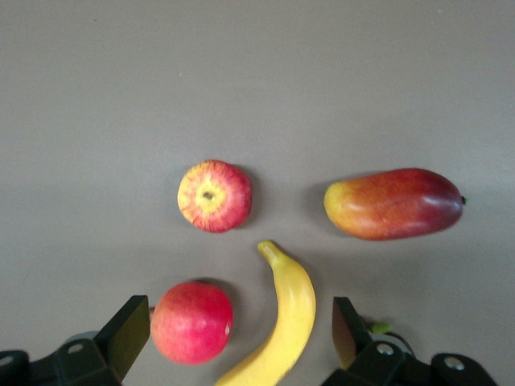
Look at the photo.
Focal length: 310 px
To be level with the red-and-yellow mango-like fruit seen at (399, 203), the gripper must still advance 110 mm.
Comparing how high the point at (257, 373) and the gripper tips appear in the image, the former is lower.
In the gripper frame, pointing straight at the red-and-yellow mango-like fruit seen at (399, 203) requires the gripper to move up.
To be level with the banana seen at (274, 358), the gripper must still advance 131 mm.
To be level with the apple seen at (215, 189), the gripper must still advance 124 mm.
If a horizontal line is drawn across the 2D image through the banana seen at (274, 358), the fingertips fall above it.
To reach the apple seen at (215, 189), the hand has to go left.
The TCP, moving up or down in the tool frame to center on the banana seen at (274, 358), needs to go 109 mm down.
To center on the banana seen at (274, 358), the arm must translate right.
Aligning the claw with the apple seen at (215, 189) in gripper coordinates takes 30 mm left and 58 mm up.
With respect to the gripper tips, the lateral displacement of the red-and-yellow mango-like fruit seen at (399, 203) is 131 mm right.
